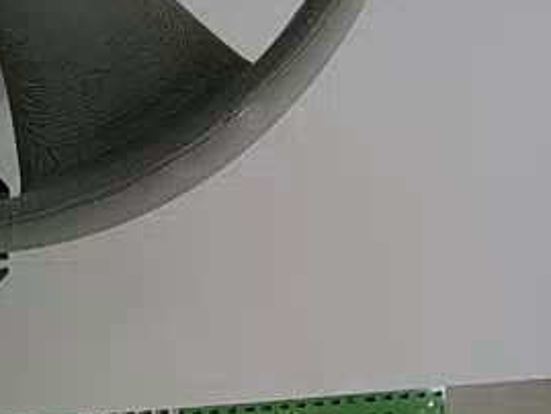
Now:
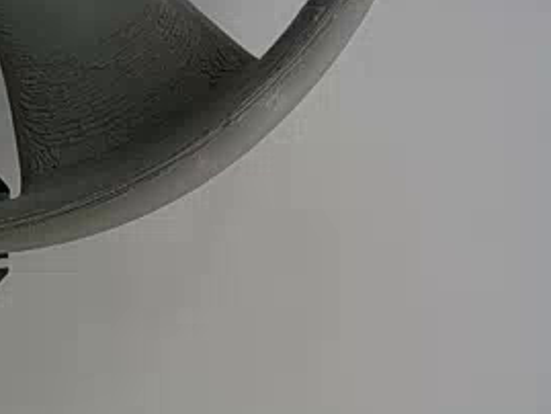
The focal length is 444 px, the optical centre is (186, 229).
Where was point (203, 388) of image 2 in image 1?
[139, 343]
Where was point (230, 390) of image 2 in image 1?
[158, 344]
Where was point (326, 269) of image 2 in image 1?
[226, 262]
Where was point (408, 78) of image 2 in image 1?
[284, 134]
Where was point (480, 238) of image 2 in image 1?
[329, 244]
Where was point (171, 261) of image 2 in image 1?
[119, 254]
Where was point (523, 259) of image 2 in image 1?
[356, 259]
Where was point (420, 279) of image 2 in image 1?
[289, 271]
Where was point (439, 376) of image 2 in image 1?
[299, 336]
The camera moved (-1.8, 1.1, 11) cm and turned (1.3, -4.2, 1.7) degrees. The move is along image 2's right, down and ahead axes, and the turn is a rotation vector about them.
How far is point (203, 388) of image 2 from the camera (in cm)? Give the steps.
Match in image 1: (139, 343)
Lens distortion: small
Corrected for the turn = (139, 343) rotated by (-1.3, 4.2, -1.7) degrees = (175, 354)
Disparity in y = 354 - 388 = -34 px
Pixels from centre = 354 - 229 = 125 px
Depth = (focal length · move down - pixels from centre · move ahead) / disparity = (444 · 1.1 - 125 · 11) / (-34) = (488.4 - 1375) / (-34) = -886.6 / (-34) = 26.1 cm
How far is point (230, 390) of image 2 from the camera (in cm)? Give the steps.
Match in image 1: (158, 344)
Lens distortion: small
Corrected for the turn = (158, 344) rotated by (-1.3, 4.2, -1.7) degrees = (194, 355)
Disparity in x = 194 - 230 = -36 px
Pixels from centre = 194 - 186 = 8 px
Depth = (focal length · move right - pixels from centre · move ahead) / disparity = (444 · (-1.8) - 8 · 11) / (-36) = (-799.2 - 88) / (-36) = -887.2 / (-36) = 24.6 cm
